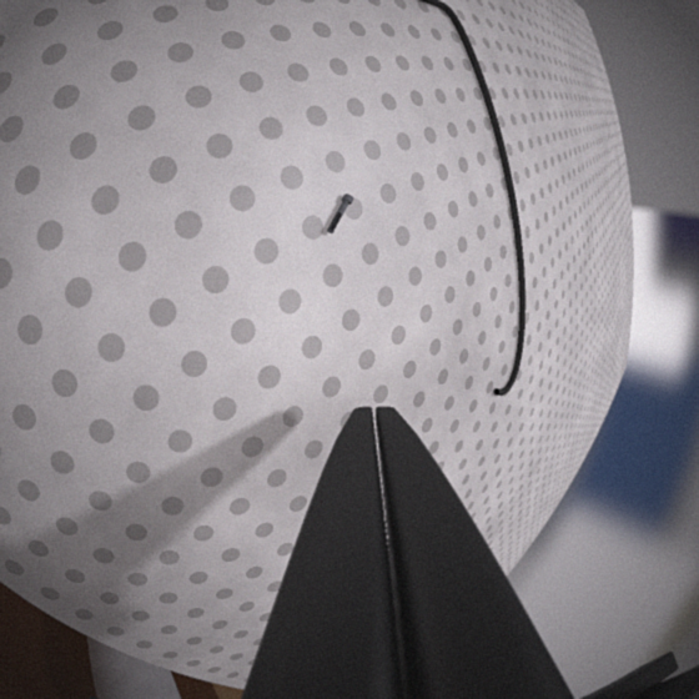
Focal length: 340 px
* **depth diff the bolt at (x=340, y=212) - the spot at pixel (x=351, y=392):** -29 mm
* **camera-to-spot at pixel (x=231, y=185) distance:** 107 mm
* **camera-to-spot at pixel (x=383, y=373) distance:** 170 mm
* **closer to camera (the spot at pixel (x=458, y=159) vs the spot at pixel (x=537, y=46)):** the spot at pixel (x=458, y=159)
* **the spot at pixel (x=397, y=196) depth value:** 151 mm
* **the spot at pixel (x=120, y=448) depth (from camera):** 102 mm
